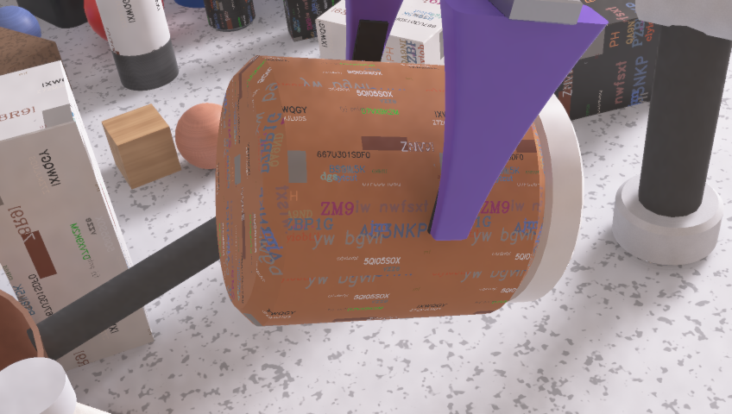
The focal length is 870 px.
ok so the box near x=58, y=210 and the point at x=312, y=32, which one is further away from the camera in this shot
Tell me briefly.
It's the point at x=312, y=32.
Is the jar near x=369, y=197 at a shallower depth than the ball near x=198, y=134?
yes
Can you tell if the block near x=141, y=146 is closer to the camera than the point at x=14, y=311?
no
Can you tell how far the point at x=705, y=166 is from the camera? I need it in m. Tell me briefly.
It's 0.58 metres away.
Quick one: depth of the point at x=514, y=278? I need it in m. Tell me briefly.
It's 0.28 metres away.
